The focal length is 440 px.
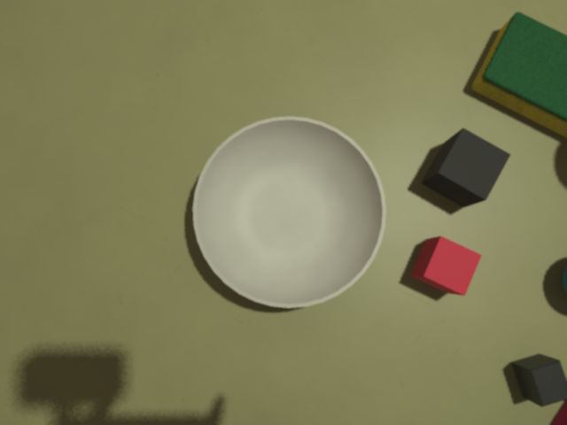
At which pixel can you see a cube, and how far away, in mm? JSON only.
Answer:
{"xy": [446, 266], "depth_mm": 356}

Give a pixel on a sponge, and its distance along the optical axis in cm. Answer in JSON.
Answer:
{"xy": [528, 72], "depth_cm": 38.5}

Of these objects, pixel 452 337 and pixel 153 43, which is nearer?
pixel 452 337

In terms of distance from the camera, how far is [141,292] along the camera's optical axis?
0.386 meters

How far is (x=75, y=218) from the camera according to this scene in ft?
1.290

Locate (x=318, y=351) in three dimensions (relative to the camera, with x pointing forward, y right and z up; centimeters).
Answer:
(38.1, 3.0, -11.9)

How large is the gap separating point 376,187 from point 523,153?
6.02 inches

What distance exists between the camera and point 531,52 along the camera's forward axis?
388 millimetres

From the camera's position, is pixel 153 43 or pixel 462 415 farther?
pixel 153 43

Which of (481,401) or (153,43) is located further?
(153,43)

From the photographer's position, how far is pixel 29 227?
39.2cm

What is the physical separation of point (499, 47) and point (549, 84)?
54mm

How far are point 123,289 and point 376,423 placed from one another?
0.801 feet

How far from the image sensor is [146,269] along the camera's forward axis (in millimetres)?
388

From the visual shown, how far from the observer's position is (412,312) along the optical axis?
0.386m

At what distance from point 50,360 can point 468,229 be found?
0.381 m

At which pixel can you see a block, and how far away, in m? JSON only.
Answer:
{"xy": [465, 168], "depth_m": 0.358}

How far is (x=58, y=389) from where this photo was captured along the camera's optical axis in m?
0.375

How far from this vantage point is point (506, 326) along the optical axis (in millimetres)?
385

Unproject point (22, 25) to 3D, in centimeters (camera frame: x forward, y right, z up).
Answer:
(41.6, -24.5, 17.6)

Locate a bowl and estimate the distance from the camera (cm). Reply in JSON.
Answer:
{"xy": [289, 212], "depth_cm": 39.2}
